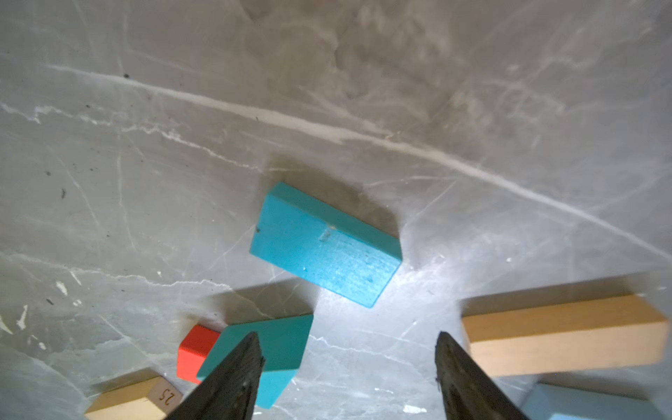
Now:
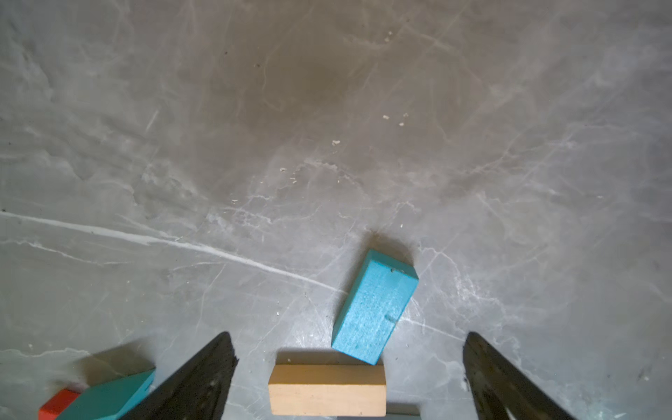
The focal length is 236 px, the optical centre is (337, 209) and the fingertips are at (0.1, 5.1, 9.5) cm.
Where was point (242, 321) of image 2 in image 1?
[449, 267]
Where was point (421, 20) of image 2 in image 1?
out of view
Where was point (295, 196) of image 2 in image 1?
[632, 62]
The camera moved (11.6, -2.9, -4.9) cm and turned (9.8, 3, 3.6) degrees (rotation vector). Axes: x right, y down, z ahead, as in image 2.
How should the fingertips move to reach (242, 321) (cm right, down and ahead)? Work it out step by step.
Same point in image 1: (449, 267)
Lens distortion: small
With the camera's turn undone = (449, 267) rotated by (-9.8, -3, -3.6) degrees = (445, 303)
Parallax in x = 445 - 242 = 203 px
Pixels from centre = 445 - 337 = 108 px
Depth = (focal length * move right - pixels from centre * move ahead) / parallax = (236 * 11.6 - 108 * (-4.9)) / 203 = (2737.6 - (-529.2)) / 203 = 3266.8 / 203 = 16.1 cm
Right of the camera ≈ -6.5 cm
Down from the camera ≈ 7.1 cm
From the fingertips = (right, down, depth) - fingertips = (-6.5, 7.1, 16.1) - (0.1, 5.1, 9.5) = (-6.6, 2.0, 6.6) cm
Would closing now pinch that exact spot? no
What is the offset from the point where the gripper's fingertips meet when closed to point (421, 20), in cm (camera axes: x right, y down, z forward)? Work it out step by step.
Same point in image 1: out of view, so can't triangulate
Depth by eye ≈ 11.6 cm
Right of the camera ≈ 4.1 cm
Down from the camera ≈ -8.7 cm
From the fingertips = (right, down, depth) - fingertips = (4.1, -8.7, 11.6) - (0.1, 5.1, 9.5) = (4.0, -13.8, 2.1) cm
Would closing now pinch that exact spot? no
